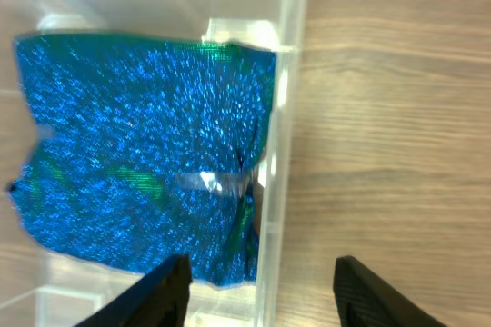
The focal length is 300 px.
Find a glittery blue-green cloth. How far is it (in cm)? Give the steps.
Pixel: (149, 105)
Edge pixels: (125, 269), (147, 37)
Size in pixels = √((147 − 125)² + (269 − 37)²) = 233 px
True size ≈ 19.2 cm
Distance = focal length × true size ÷ size in pixels = 300 × 19.2 ÷ 233 = 24.7 cm
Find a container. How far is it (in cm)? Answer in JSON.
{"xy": [40, 289], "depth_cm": 32.4}
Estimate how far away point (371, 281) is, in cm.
7.2
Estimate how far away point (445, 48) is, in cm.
24.3
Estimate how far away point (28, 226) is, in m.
0.263
